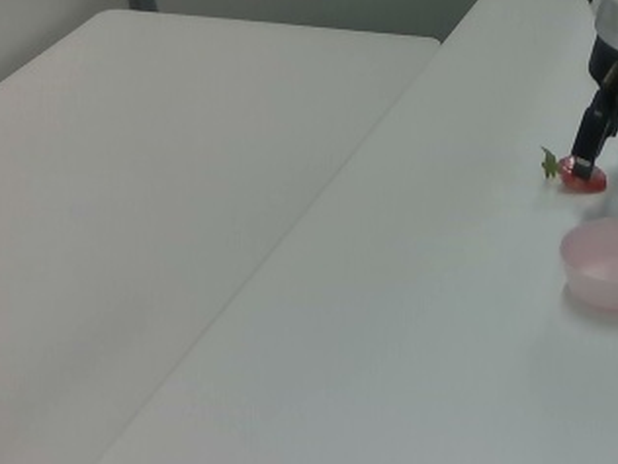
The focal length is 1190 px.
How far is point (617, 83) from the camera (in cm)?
126.2
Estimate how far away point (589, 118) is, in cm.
126.8
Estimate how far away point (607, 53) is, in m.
1.247
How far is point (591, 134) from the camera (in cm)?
127.7
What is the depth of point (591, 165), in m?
1.331
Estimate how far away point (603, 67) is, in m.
1.260
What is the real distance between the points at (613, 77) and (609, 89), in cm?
1.6
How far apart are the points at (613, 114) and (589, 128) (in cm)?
4.0
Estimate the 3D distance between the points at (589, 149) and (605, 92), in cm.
6.3
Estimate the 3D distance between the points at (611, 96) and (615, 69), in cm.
3.4
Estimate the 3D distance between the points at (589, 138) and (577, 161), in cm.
5.1
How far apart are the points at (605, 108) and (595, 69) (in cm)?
4.3
